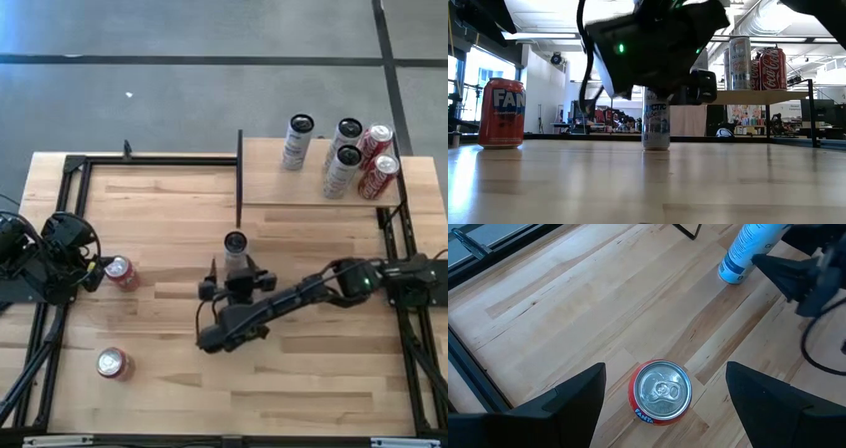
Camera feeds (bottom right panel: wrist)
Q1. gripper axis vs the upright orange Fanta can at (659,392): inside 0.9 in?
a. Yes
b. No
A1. b

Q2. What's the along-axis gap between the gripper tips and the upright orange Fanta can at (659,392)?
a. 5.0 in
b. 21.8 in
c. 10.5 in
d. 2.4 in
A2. d

